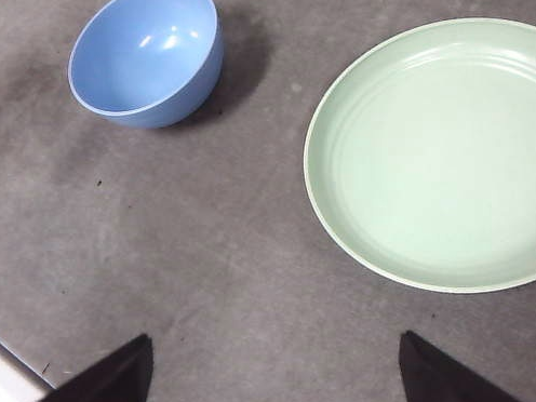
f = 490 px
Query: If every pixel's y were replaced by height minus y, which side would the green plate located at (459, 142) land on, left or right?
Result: right
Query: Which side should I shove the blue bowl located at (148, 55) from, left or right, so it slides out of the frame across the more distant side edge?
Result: left
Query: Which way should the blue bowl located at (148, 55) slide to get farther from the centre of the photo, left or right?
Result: left
